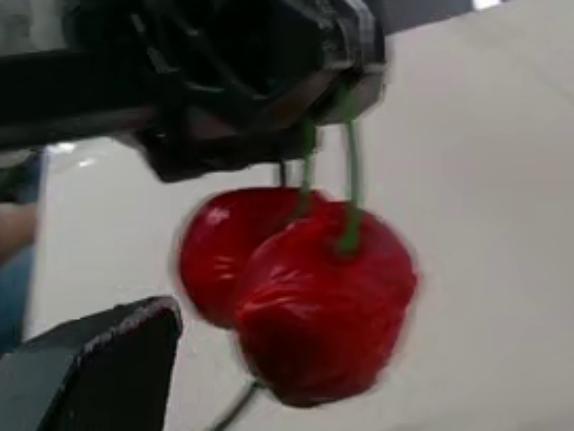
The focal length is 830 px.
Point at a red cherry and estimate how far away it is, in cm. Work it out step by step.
Location: (320, 314)
Endpoints: (257, 376), (396, 237)
Size in the image = sqrt((396 - 257)^2 + (376 - 237)^2) = 197 px
Actual size ≈ 2.8 cm
Distance from the camera = focal length * actual size / size in the image = 830 * 2.8 / 197 = 11.8 cm
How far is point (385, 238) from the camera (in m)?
0.119
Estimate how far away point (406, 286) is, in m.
0.118
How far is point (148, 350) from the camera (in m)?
0.091
